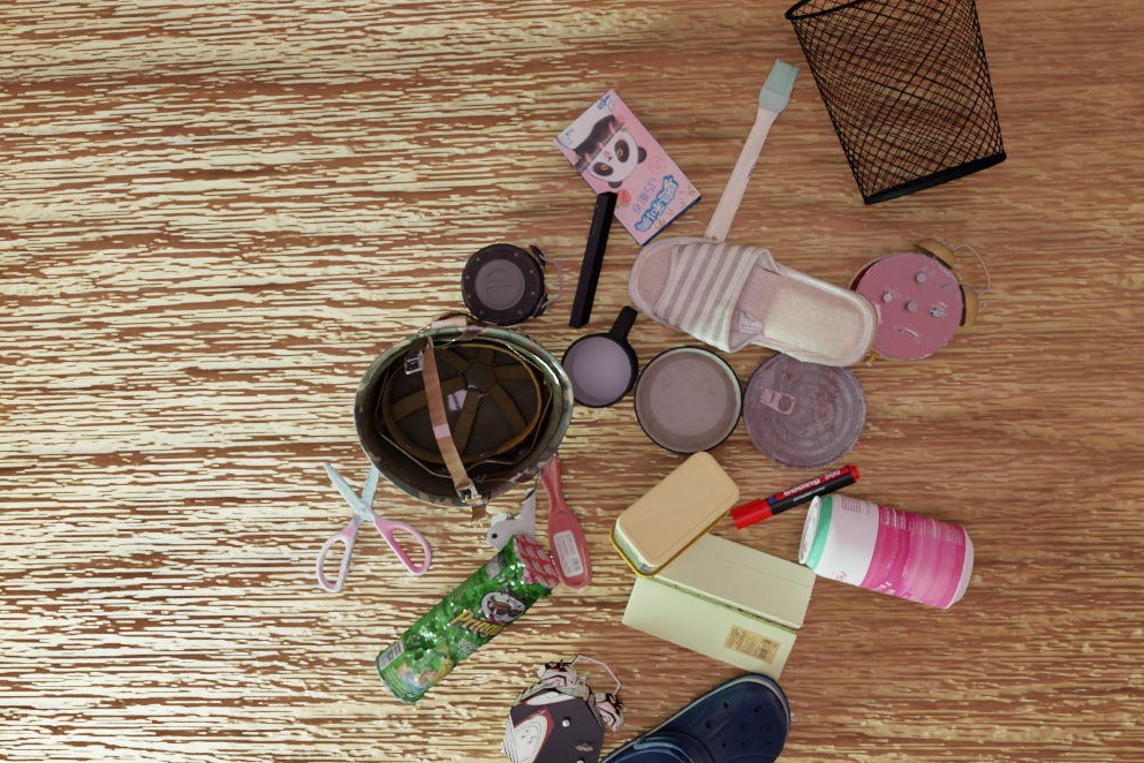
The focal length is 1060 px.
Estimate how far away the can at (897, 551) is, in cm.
111.9
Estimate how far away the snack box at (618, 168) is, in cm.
115.7
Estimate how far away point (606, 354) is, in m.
1.099
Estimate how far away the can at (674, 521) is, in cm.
111.2
